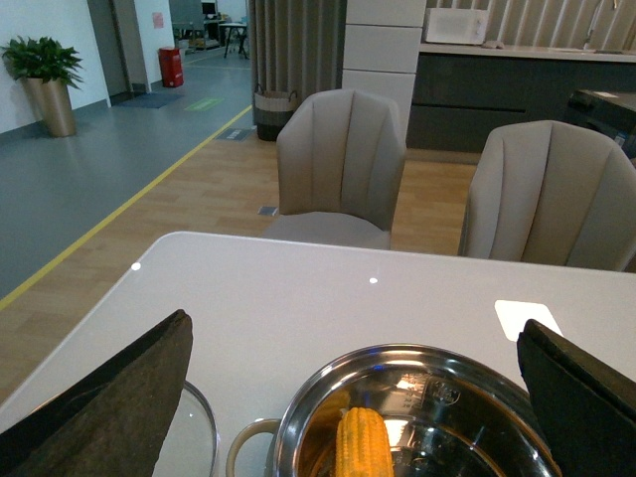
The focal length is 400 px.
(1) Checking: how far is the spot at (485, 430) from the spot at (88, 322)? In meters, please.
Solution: 0.569 meters
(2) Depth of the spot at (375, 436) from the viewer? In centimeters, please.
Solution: 34.8 centimeters
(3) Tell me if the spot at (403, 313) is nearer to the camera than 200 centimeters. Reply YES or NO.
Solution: YES
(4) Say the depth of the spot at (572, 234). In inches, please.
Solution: 45.3 inches
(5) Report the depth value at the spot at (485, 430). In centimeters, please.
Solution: 37.1 centimeters
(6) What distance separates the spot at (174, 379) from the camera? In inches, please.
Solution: 3.5 inches
